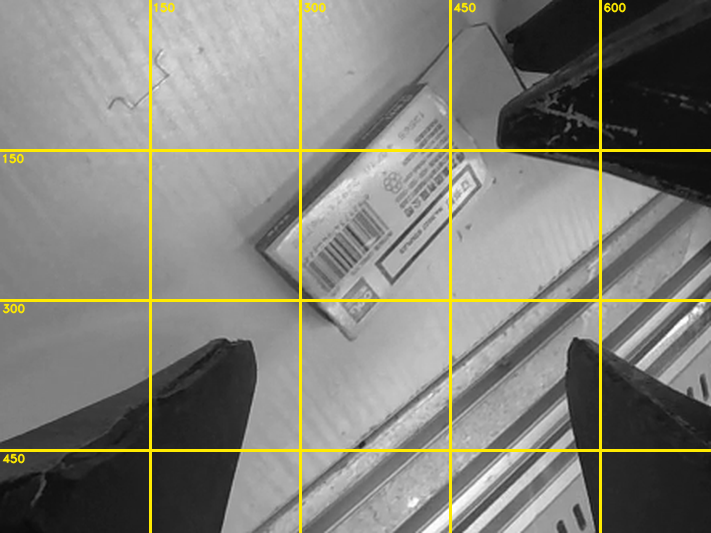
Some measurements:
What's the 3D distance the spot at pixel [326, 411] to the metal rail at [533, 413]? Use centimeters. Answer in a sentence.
Going straight from the spot at pixel [326, 411] to the metal rail at [533, 413] covers 9.8cm.
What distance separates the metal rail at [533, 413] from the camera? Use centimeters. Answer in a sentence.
From the viewpoint of this photo, the metal rail at [533, 413] is 25.1cm away.
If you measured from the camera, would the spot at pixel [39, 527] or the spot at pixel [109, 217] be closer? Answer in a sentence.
Of the spot at pixel [39, 527] and the spot at pixel [109, 217], the lower depth value goes to the spot at pixel [39, 527].
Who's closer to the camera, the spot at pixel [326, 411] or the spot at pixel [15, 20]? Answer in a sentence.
Checking the spot at pixel [326, 411] against the spot at pixel [15, 20], the one with less depth is the spot at pixel [15, 20].
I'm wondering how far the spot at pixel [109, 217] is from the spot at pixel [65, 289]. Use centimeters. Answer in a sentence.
From the spot at pixel [65, 289] to the spot at pixel [109, 217] it is 2.0cm.
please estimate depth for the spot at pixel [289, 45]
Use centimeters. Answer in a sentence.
Seen from the camera, the spot at pixel [289, 45] lies at a depth of 17.2cm.
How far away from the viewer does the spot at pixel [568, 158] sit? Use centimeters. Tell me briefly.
The depth of the spot at pixel [568, 158] is 16.2cm.
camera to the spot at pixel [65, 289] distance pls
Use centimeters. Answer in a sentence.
The image puts the spot at pixel [65, 289] at a depth of 15.8cm.
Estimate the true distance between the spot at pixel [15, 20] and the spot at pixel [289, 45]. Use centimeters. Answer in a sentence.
The actual distance between the spot at pixel [15, 20] and the spot at pixel [289, 45] is close to 6.4cm.
